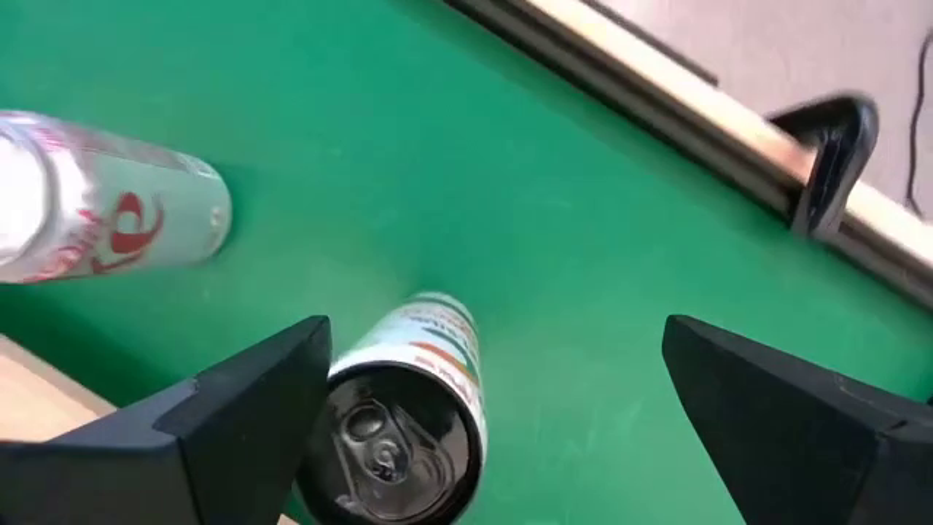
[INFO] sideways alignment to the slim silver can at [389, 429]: Left by 0.029 m
